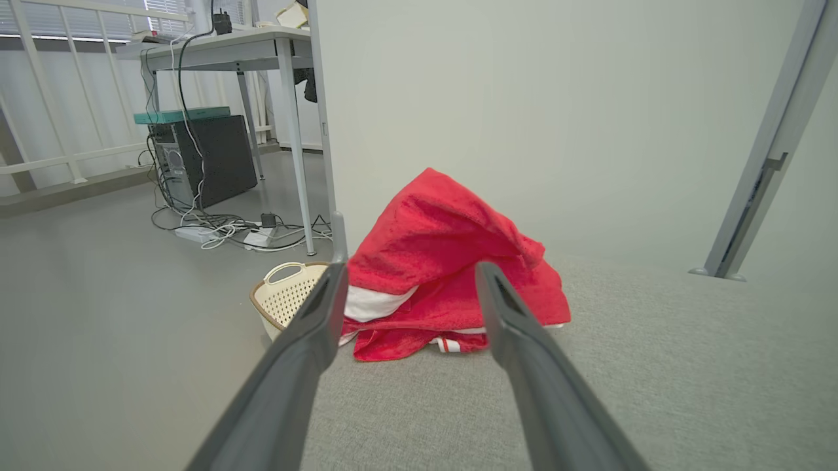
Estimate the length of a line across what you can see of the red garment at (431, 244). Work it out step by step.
Actual span: about 15.4 cm
Edge pixels: (412, 181), (465, 350)
Span in the image = sqrt((465 - 412)^2 + (350 - 181)^2) = 177 px
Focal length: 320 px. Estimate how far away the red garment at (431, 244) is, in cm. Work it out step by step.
Depth = focal length * actual span / span in the image = 320 * 15.4 / 177 = 27.8 cm
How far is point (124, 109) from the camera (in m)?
1.99
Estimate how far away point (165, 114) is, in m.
1.36
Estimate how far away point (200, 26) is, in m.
1.08
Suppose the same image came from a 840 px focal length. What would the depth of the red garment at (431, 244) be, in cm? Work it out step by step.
Depth = focal length * actual span / span in the image = 840 * 15.4 / 177 = 73.1 cm
